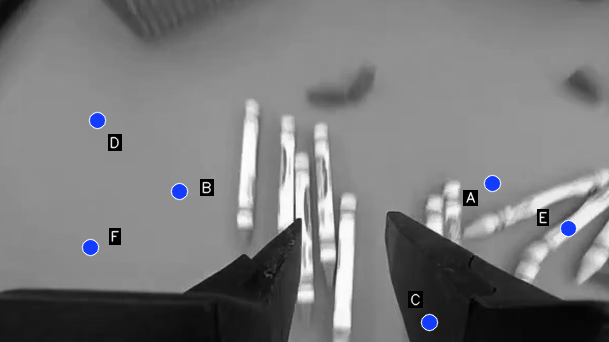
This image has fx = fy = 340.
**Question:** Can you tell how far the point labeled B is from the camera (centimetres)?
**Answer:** 19.0 centimetres

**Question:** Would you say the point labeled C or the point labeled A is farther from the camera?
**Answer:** the point labeled A

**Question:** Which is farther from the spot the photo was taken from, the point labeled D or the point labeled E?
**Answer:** the point labeled D

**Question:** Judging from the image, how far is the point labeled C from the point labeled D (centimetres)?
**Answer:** 22.0 centimetres

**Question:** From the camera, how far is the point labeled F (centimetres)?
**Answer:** 17.8 centimetres

